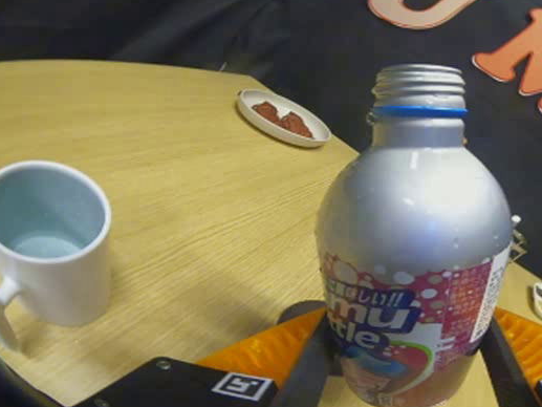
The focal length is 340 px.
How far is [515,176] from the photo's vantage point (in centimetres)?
66.7

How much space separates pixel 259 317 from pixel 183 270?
0.257 ft

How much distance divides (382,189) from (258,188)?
37.9cm

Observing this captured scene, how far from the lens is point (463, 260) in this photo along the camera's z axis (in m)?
0.082

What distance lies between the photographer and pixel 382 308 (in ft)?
0.312

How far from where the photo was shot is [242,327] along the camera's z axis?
26.1 centimetres

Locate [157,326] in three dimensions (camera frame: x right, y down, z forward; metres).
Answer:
(-0.092, 0.100, 0.222)

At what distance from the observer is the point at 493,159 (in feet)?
2.280

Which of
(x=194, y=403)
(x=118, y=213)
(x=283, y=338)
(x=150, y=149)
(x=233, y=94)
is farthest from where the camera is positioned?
(x=233, y=94)

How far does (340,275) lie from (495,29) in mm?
911

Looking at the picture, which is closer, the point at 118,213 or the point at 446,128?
the point at 446,128

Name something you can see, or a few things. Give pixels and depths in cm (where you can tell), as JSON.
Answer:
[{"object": "small plate", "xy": [282, 119]}, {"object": "white cup", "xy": [45, 239]}, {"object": "wooden table", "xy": [192, 190], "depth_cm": 38.5}, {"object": "bottle", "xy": [412, 242], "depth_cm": 8.4}]

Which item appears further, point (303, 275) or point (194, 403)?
point (303, 275)

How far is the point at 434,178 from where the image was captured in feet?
0.284

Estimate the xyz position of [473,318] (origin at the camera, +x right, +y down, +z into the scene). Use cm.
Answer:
(6.4, 4.7, 9.3)

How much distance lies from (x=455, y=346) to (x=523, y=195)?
792mm

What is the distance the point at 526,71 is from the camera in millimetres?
591

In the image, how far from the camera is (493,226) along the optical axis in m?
0.083
